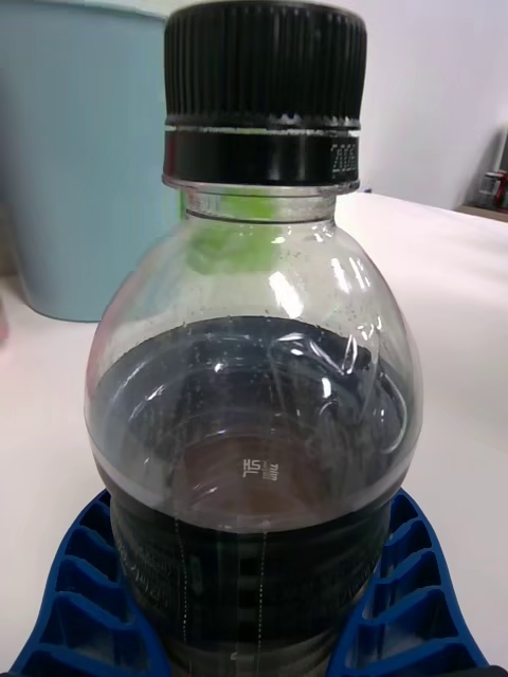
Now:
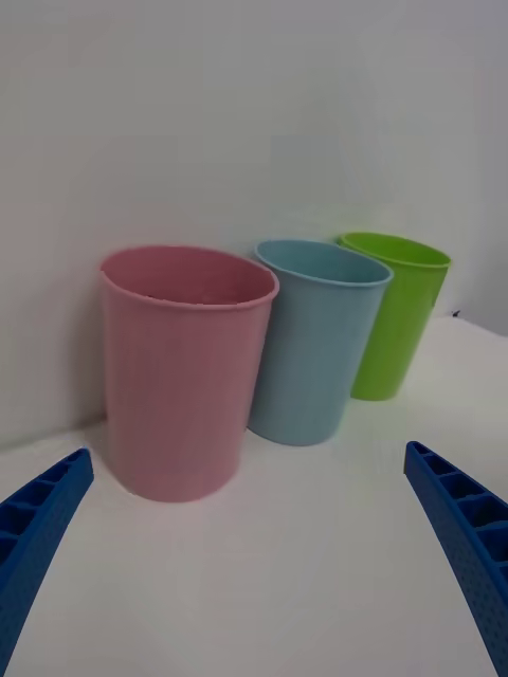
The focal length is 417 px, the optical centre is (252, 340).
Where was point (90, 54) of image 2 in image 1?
out of view
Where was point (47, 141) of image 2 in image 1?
out of view
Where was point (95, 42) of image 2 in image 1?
out of view
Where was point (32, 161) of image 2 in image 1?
out of view
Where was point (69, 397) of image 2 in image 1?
out of view
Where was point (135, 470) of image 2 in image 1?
out of view
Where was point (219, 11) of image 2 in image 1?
out of view
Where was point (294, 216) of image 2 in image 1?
out of view
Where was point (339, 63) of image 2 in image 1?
out of view
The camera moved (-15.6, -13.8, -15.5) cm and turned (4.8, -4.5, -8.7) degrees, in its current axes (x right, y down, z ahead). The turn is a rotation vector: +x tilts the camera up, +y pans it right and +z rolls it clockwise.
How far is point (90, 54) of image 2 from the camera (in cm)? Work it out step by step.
Same point in image 1: out of view, so can't triangulate
Estimated depth ≈ 34.1 cm
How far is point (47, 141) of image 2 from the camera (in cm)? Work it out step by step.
Same point in image 1: out of view, so can't triangulate
Estimated depth ≈ 35.1 cm
